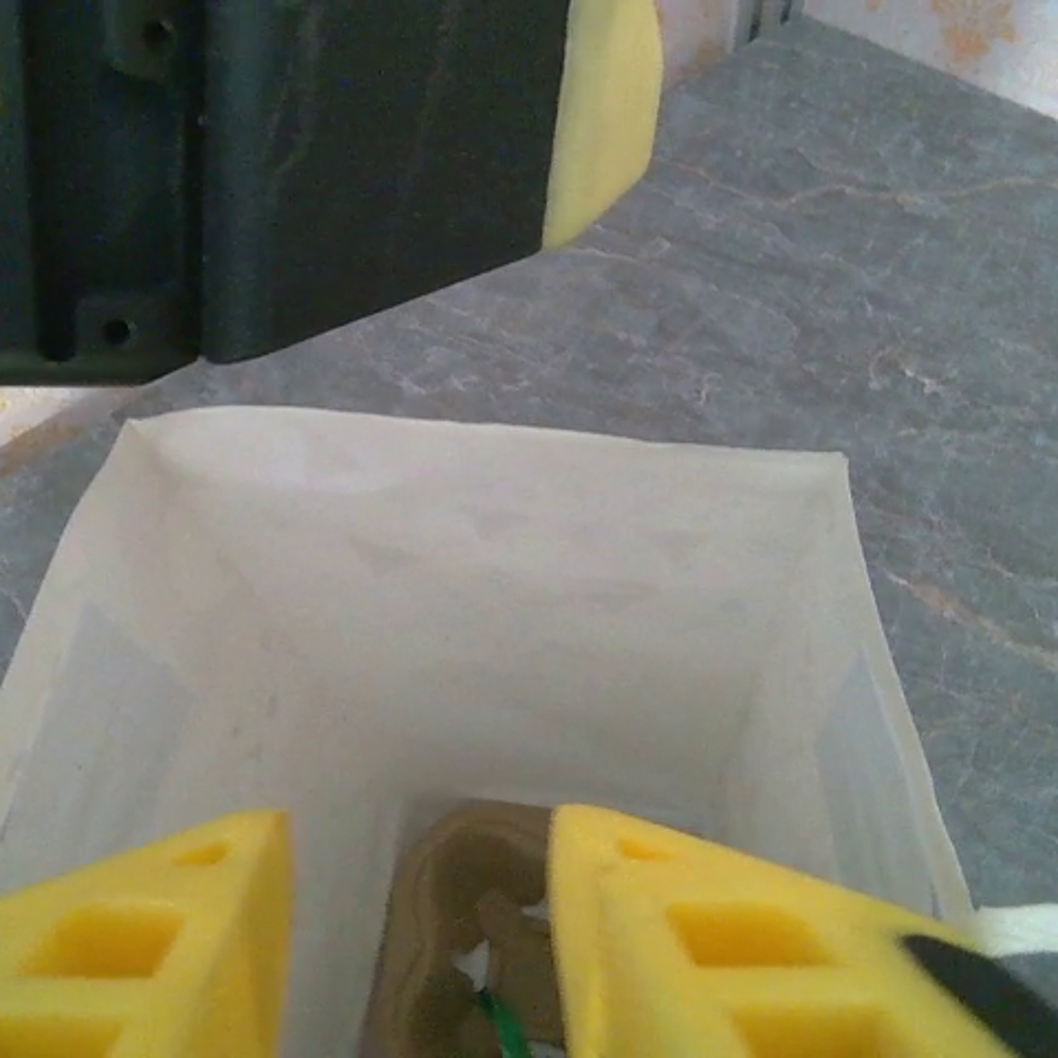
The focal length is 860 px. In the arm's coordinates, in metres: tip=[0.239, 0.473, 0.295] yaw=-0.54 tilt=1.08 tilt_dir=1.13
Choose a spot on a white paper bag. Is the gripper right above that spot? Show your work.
White paper bag: pixel (353, 622)
Spot straight below the gripper: (562, 1040)
Error right in the image ≈ -0.030 m
Error up in the image ≈ 0.070 m
Image right, in the arm's axes = (cos(yaw), sin(yaw)) = (cos(-0.54), sin(-0.54)) = (0.858, -0.514)
Image up, in the arm's axes = (-sin(yaw), cos(yaw)) = (0.514, 0.858)
Move = error right × image right + error up × image up = -0.030 × (0.858, -0.514) + 0.070 × (0.514, 0.858) = (0.010, 0.075) m
Goal = tip + move = (0.239, 0.473) + (0.010, 0.075) = (0.249, 0.548) m
Distance to move = √(0.010² + 0.075²) = 0.076 m
Lined up (within 0.02 m)? 0.076 ≥ 0.02, so no
